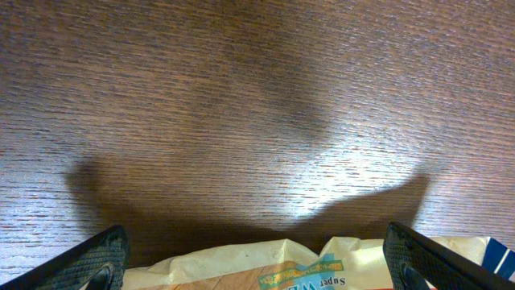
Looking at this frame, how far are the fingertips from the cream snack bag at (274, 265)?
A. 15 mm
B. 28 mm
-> B
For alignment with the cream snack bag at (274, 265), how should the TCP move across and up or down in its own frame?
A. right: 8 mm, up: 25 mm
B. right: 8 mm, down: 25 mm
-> B
